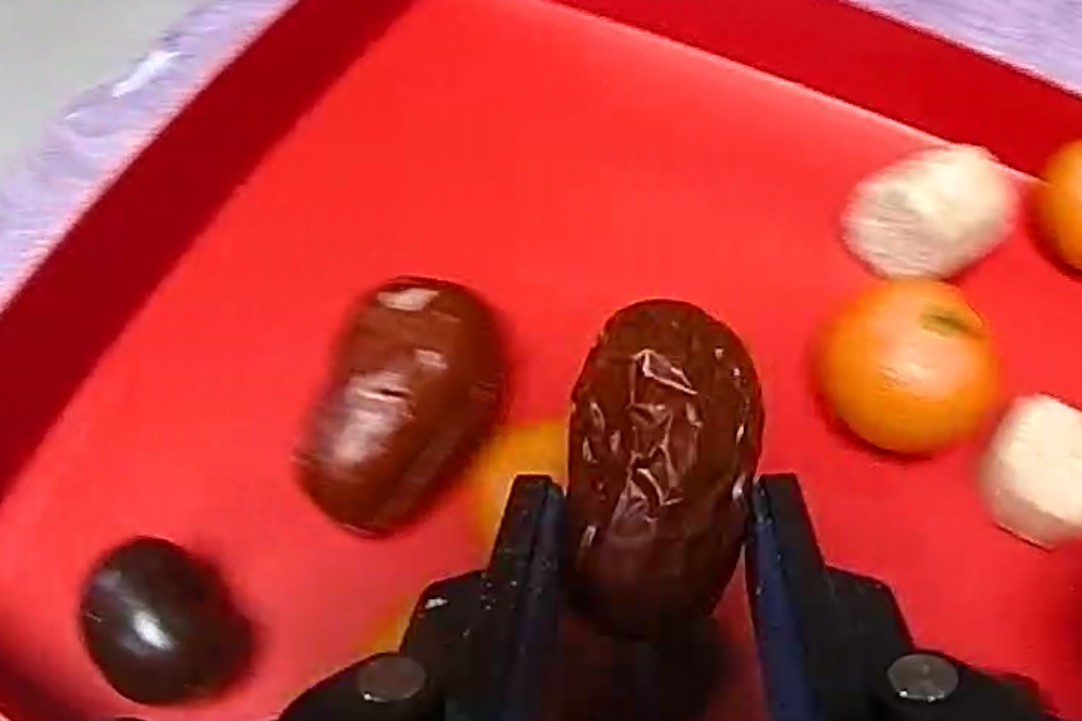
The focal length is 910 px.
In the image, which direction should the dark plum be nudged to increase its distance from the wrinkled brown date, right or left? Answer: left
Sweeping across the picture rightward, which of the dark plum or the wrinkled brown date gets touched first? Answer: the dark plum
